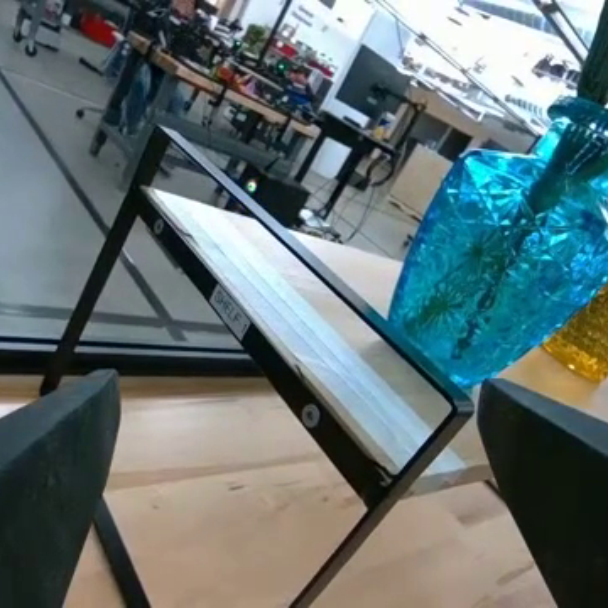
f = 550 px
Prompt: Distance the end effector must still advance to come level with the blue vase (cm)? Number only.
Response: 11.7

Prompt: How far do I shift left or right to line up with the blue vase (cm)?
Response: right 9.1

